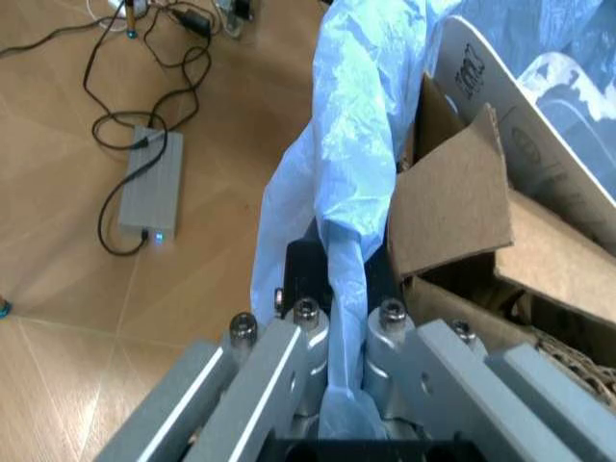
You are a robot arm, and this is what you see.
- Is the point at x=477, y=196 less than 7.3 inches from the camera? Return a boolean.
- true
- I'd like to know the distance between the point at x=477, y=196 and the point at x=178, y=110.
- The distance is about 41.8 inches.
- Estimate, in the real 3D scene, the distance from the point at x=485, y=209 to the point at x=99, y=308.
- My estimate is 33.4 inches.
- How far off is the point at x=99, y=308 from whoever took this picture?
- It's roughly 29.0 inches from the lens.
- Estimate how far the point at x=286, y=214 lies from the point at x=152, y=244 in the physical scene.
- Around 31.8 inches.
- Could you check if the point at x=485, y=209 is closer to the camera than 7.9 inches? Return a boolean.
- true
